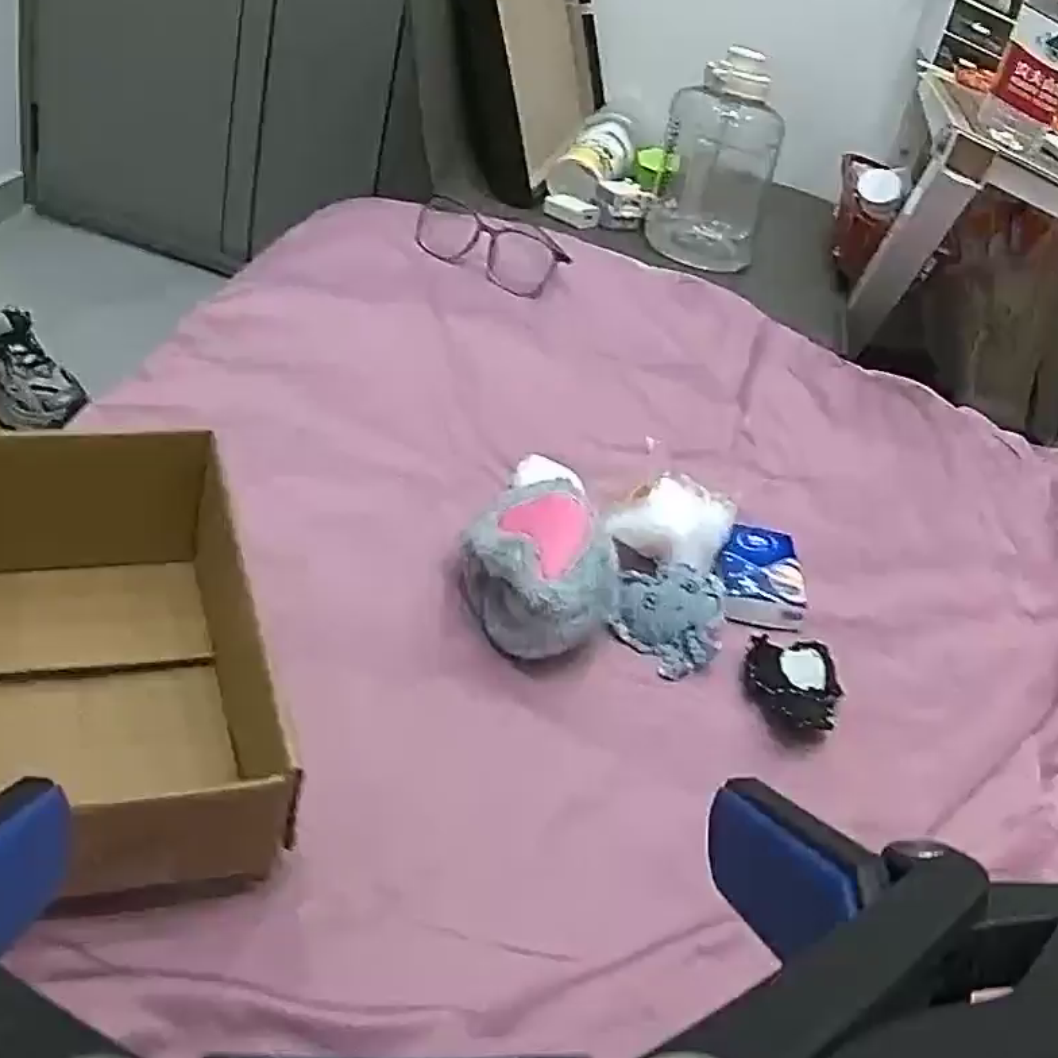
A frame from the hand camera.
Taking horizontal pixel position as a number rising toward the right, does the pink heart score higher than the blue tissue pack? no
From the camera's view, is it untrue that the pink heart is not to the left of the blue tissue pack? yes
